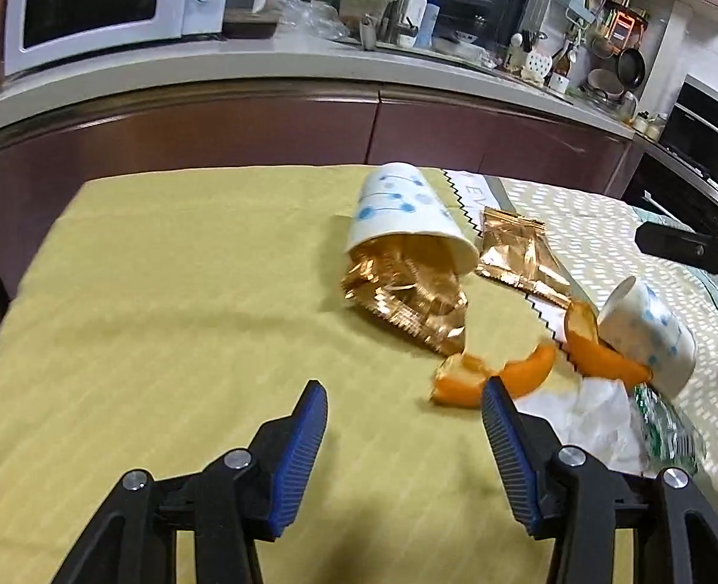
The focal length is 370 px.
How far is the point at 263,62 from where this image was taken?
0.449 metres

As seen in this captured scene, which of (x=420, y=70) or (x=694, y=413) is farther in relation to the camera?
(x=420, y=70)

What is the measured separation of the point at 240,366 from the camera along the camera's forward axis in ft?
0.552

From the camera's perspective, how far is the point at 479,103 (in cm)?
70.5

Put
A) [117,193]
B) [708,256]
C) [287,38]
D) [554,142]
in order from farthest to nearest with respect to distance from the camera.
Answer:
[554,142] → [287,38] → [117,193] → [708,256]

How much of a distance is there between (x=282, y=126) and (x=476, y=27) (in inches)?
55.55

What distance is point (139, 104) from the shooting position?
15.56 inches

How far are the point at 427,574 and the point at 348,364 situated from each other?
0.106m

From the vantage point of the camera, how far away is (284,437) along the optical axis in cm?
8.9

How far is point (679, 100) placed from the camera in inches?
48.77

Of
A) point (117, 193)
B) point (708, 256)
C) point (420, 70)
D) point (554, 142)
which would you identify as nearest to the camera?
point (708, 256)

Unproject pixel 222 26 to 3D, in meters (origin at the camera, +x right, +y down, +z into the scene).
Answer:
(-0.289, -0.520, 0.554)

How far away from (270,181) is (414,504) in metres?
0.267

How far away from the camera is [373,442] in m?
0.152

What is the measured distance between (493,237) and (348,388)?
7.02 inches

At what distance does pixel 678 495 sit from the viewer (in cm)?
4.7

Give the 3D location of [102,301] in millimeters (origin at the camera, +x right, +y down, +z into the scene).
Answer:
(-150, 5, 176)

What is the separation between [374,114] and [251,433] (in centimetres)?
60.0

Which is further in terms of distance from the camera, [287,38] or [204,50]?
[287,38]

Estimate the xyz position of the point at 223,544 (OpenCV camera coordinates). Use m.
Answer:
(-0.027, 0.046, 0.053)

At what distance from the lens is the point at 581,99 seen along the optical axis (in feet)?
4.744

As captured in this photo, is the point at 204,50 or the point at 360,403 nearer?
the point at 360,403

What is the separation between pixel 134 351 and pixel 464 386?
0.540 ft
